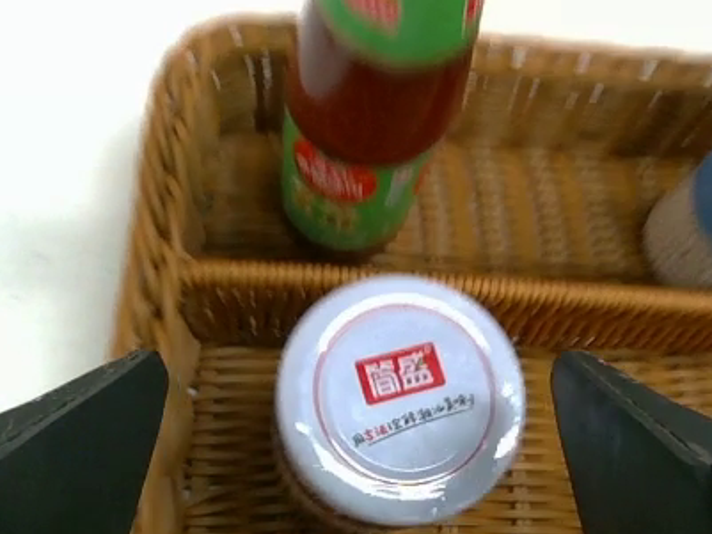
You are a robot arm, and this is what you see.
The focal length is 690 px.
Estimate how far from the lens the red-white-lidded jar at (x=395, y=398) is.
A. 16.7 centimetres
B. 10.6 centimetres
A
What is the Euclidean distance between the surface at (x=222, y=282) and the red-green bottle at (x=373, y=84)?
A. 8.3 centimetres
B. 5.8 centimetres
A
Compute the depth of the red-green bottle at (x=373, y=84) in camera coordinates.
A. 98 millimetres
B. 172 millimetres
B
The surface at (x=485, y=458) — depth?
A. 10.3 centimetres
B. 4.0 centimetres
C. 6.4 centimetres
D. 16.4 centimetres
D
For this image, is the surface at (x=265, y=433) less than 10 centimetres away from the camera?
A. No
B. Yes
A
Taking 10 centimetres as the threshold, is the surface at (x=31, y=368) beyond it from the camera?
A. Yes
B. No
A
